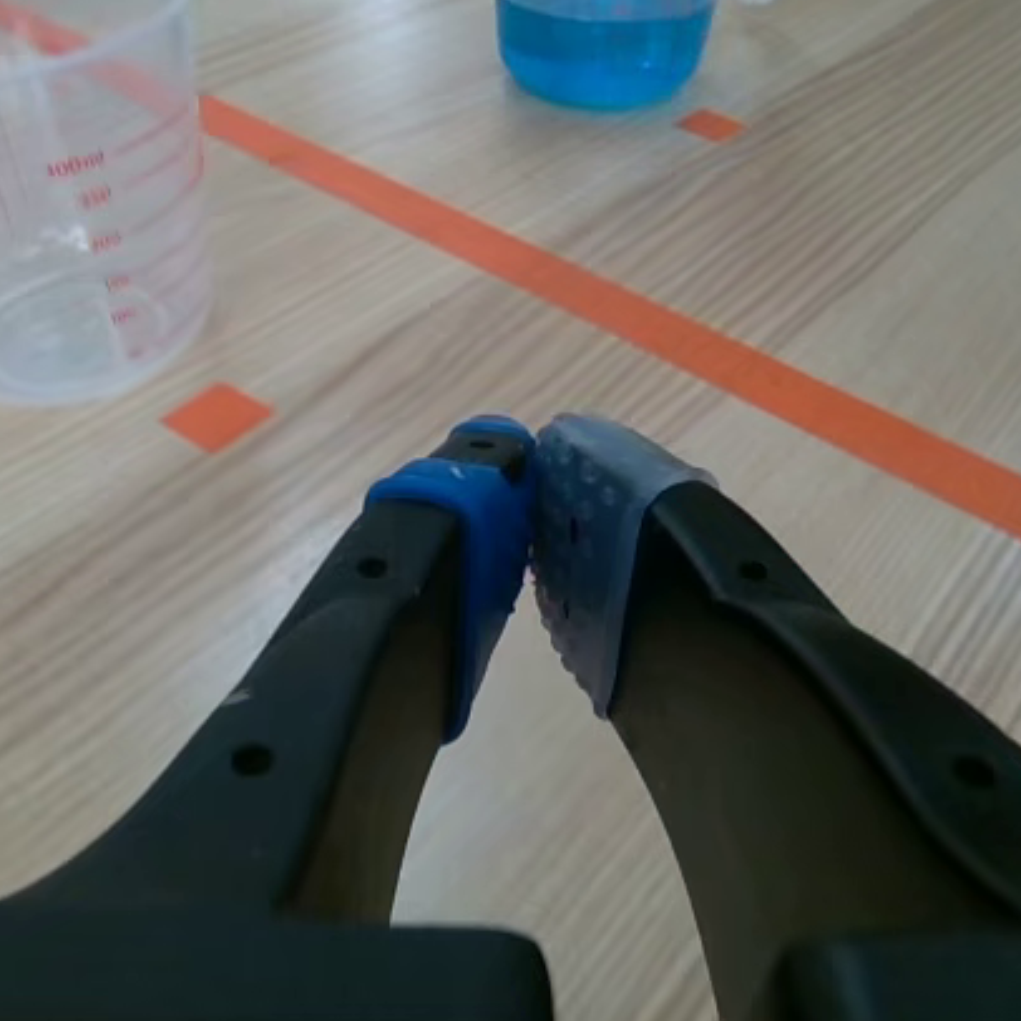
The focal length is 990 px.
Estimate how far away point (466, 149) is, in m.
0.336
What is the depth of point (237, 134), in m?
0.345
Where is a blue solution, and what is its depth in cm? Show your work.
Position in the image: (599, 28)
Edge pixels: (499, 30), (707, 30)
Size in pixels = 707 − 499 = 208 px
Physical size ≈ 7.3 cm
Distance = focal length × physical size / size in pixels = 990 × 7.3 / 208 = 34.7 cm
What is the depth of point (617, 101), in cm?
35.1
